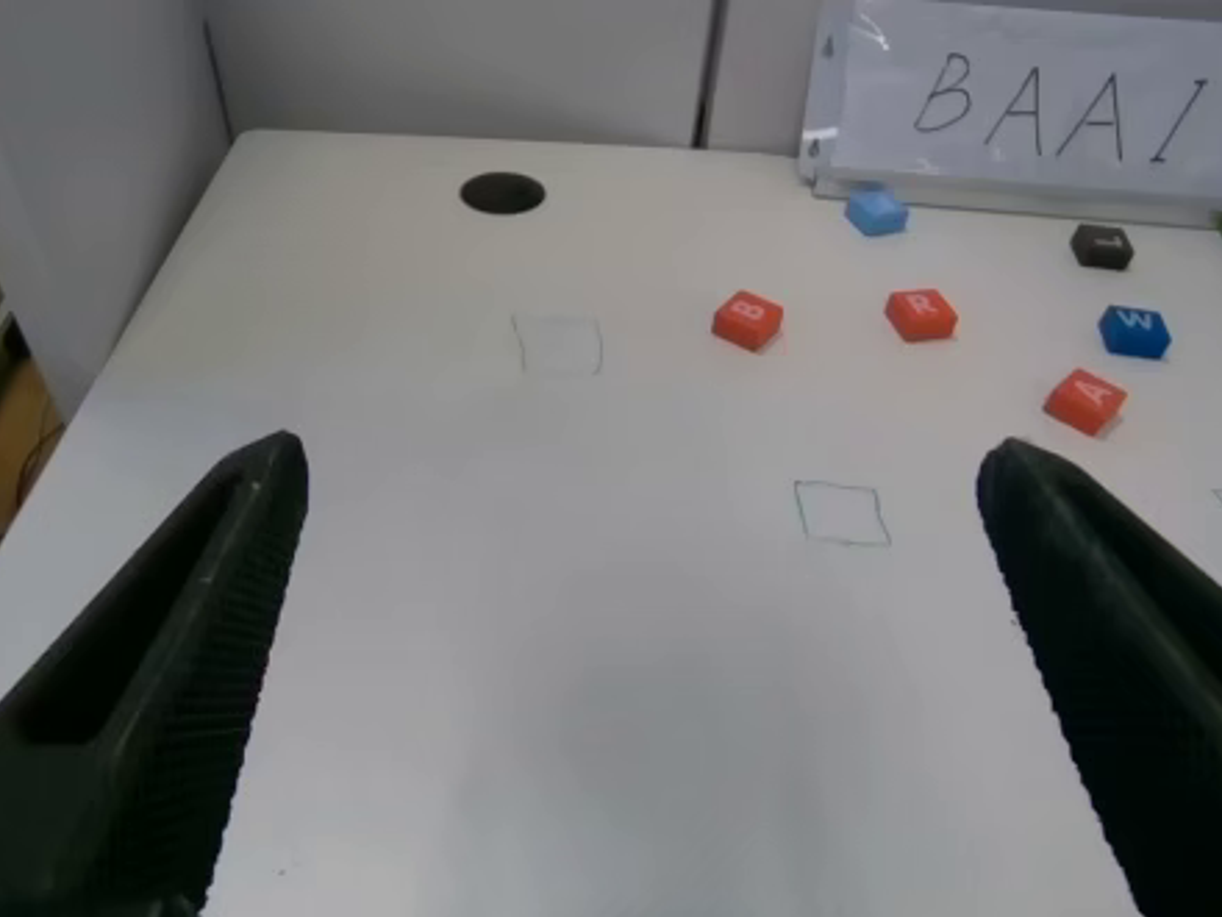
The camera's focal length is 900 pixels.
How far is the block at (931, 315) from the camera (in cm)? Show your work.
True span ≈ 3.9 cm
Opposite edges: (887, 315), (956, 315)
Span in the image = 956 − 887 = 69 px
Depth = focal length × true span ÷ span in the image = 900 × 3.9 ÷ 69 = 50.9 cm
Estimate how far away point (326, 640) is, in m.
0.364
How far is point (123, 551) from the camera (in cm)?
39.1
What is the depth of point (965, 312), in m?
0.547
